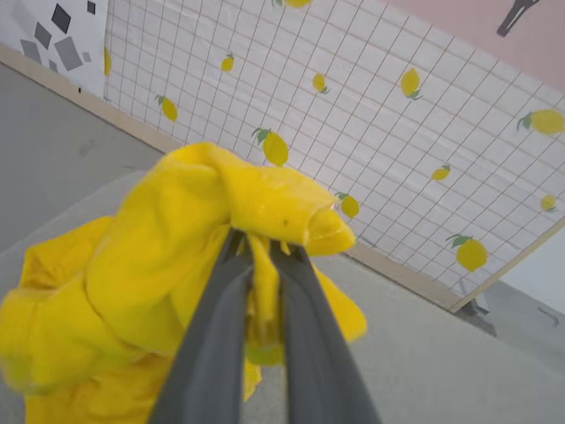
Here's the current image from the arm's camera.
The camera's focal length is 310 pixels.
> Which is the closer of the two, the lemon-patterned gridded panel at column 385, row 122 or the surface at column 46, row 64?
the lemon-patterned gridded panel at column 385, row 122
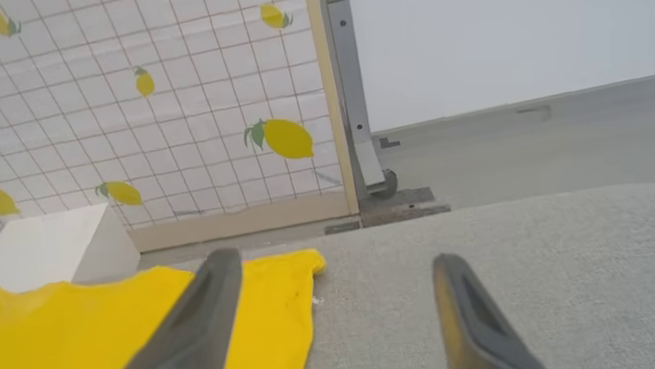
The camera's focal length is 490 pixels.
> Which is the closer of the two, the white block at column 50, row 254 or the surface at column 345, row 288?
the surface at column 345, row 288
